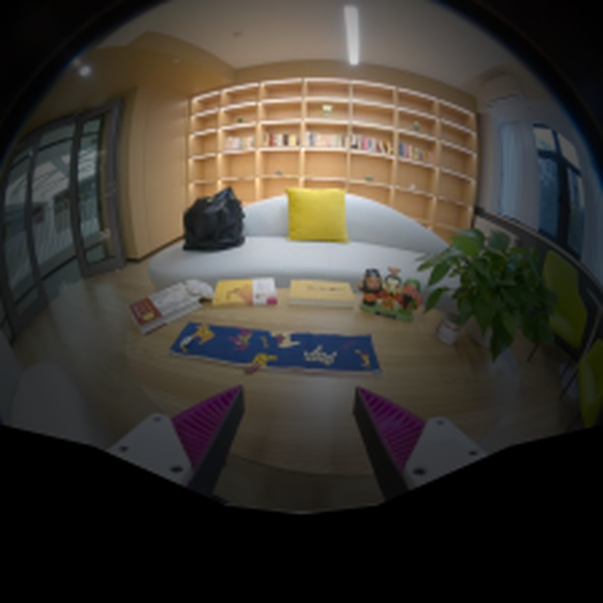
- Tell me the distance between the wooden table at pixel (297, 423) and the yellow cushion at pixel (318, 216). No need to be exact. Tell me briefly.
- Roughly 135 cm in a straight line.
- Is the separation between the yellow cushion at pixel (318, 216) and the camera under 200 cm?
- yes
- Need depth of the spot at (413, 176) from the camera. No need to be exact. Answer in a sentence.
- The camera is 251 cm from the spot at (413, 176).
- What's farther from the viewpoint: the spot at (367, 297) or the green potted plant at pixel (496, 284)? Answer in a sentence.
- It's the spot at (367, 297).
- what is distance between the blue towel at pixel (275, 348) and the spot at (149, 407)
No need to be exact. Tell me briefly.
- Straight line: 78 cm.
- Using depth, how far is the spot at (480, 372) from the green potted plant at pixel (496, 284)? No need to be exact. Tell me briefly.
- Straight line: 24 cm.
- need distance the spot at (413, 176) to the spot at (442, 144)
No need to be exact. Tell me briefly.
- approx 68 cm
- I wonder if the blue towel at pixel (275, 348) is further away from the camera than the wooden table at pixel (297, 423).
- yes
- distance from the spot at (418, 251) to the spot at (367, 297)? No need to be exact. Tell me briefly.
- Roughly 113 cm.
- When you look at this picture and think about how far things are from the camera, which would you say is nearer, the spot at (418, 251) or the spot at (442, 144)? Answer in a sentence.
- The spot at (418, 251) is nearer the lens.
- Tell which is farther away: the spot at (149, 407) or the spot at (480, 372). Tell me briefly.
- Probably the spot at (149, 407).
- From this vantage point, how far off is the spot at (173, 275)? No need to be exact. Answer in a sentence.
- The spot at (173, 275) sits about 108 cm away.
